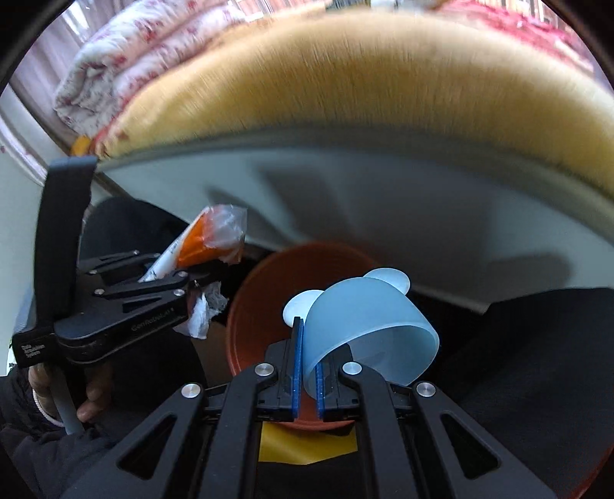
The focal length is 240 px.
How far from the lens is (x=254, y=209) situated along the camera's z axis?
1.266ft

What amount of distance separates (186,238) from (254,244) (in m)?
0.440

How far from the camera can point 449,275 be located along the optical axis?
31.0 cm

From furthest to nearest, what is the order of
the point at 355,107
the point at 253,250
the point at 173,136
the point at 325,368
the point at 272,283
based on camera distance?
the point at 253,250 → the point at 272,283 → the point at 173,136 → the point at 355,107 → the point at 325,368

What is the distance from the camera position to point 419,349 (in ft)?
0.367

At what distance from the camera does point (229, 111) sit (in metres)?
0.138

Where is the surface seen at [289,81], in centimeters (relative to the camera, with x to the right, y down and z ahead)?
(-1.2, -10.9, 10.8)

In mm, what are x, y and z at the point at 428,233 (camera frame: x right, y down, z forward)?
(135, -37, 241)

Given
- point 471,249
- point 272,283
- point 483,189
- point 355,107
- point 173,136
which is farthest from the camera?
point 272,283

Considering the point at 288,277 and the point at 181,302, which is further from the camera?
the point at 288,277

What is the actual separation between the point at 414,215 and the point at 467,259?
10.1 cm

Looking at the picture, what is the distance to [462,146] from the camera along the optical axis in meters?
0.105

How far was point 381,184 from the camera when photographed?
205 millimetres

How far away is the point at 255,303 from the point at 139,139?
28.4cm

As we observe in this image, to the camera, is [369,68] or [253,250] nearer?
[369,68]

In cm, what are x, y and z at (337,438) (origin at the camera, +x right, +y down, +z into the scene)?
(4.2, 26.1, 28.7)

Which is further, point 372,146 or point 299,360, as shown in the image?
point 372,146

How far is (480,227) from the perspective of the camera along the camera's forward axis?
0.610ft

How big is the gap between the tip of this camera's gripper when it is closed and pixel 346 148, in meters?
0.141

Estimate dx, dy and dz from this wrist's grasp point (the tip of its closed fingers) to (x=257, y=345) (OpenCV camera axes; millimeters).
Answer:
(-80, 84, 210)

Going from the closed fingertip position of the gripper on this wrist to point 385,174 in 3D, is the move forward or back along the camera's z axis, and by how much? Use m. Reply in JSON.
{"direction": "forward", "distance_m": 0.060}

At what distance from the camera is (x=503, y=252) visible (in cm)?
19.7

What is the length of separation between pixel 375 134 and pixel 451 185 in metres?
0.081

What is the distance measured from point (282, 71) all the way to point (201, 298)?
162mm

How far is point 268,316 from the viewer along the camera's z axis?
367mm

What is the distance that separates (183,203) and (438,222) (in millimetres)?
543

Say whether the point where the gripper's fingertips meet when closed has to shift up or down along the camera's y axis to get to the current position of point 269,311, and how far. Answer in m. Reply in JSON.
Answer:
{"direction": "down", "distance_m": 0.036}
